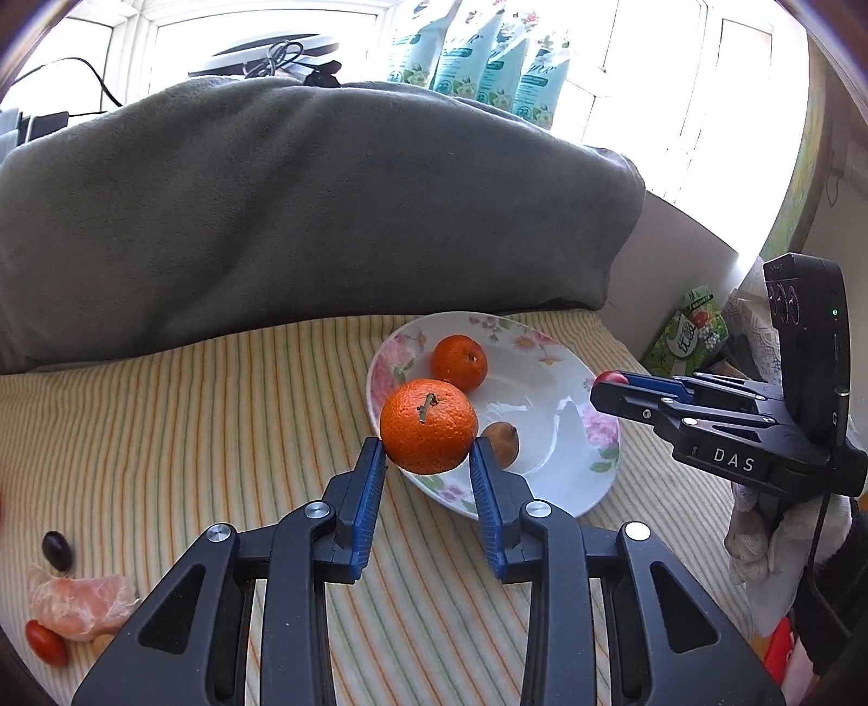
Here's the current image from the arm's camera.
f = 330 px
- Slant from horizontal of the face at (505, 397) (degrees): 2°
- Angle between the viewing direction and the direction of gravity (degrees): 49°
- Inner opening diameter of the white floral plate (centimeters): 17 centimeters
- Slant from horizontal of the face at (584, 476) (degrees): 33°
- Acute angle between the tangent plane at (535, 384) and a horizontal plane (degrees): 33°
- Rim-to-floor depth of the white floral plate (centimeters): 3 centimeters
